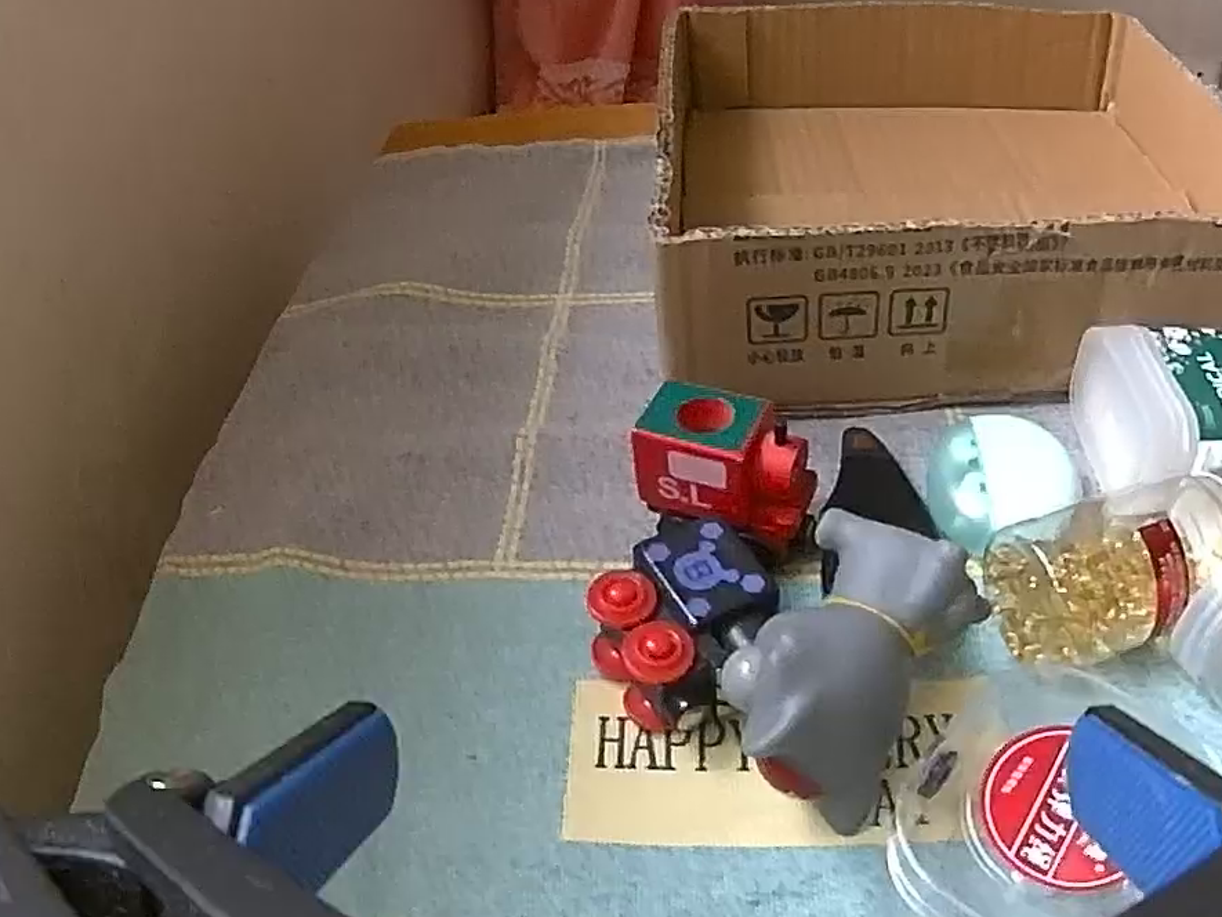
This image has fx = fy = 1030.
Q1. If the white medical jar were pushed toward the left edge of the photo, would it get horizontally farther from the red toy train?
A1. no

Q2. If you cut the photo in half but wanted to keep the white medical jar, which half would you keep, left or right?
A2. right

